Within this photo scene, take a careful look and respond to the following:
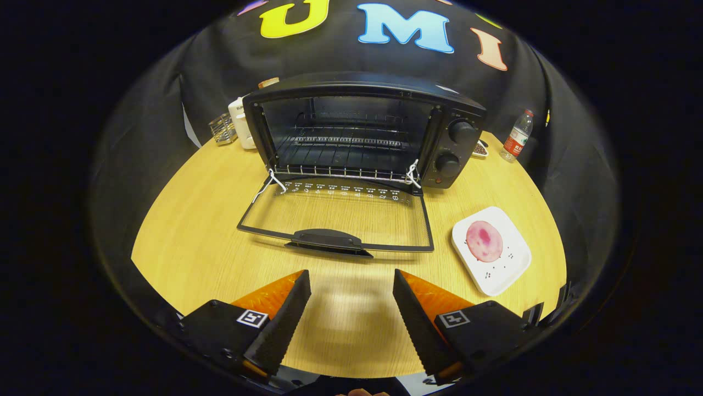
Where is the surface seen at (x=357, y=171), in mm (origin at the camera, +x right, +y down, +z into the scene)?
(2, -54, 289)

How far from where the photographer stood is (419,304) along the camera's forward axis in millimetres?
84

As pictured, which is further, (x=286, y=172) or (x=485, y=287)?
(x=286, y=172)

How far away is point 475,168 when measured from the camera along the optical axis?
1.246 ft

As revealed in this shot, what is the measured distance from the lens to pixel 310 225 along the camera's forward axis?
0.859 ft

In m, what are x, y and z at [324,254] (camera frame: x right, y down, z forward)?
(-0.043, 0.084, 0.228)

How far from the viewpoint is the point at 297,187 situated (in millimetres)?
322

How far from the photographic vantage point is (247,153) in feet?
1.350

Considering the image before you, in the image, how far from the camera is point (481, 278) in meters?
0.189

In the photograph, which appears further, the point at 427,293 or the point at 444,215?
the point at 444,215

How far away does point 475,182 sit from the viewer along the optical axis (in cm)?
33.9

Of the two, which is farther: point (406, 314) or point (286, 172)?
point (286, 172)

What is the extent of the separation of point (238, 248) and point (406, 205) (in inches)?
11.43

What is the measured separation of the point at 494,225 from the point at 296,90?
0.402 m

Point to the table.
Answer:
(192,242)

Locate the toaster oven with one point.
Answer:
[362, 132]

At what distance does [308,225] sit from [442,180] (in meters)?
0.235

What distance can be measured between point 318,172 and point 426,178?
0.590 feet

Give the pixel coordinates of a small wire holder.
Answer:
(222, 130)

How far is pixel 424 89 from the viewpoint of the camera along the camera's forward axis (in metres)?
0.173

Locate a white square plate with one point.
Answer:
(507,275)

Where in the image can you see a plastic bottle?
[518, 137]
